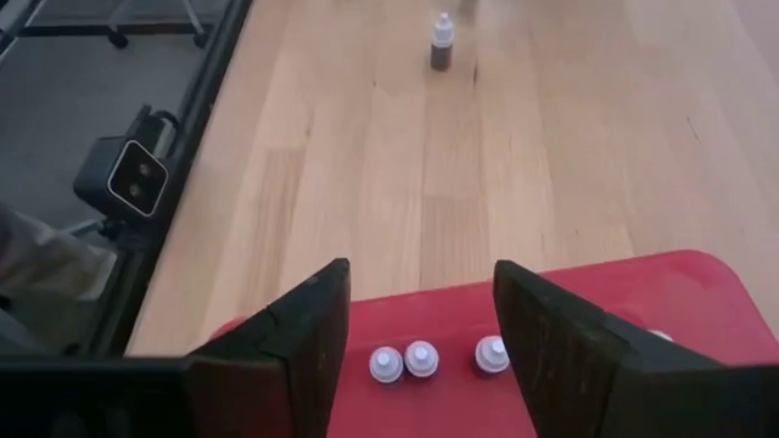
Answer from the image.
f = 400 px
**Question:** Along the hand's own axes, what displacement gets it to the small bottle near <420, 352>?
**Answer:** right: 0.2 inches, then down: 3.1 inches, then forward: 2.7 inches

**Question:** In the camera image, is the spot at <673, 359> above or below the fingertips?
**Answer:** below

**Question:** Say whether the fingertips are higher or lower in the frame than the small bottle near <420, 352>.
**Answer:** higher

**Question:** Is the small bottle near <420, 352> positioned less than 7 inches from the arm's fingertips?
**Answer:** yes

